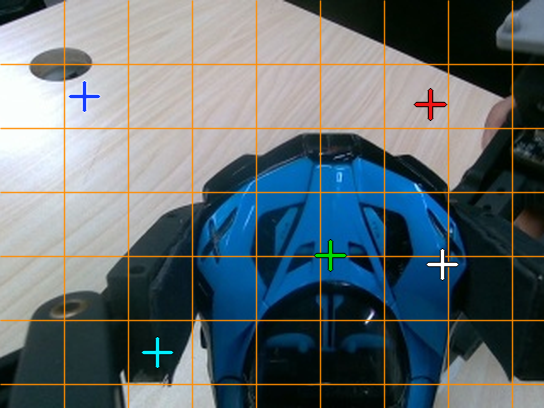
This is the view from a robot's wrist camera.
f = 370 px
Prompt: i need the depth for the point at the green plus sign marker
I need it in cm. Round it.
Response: 7 cm

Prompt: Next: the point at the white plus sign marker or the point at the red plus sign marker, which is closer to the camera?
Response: the point at the white plus sign marker

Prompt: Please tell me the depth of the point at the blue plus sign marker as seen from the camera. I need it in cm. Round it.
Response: 32 cm

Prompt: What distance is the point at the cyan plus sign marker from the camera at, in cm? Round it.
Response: 7 cm

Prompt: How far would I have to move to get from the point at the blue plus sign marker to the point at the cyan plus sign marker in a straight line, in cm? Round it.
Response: 31 cm

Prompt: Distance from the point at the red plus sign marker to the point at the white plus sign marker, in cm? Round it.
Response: 33 cm

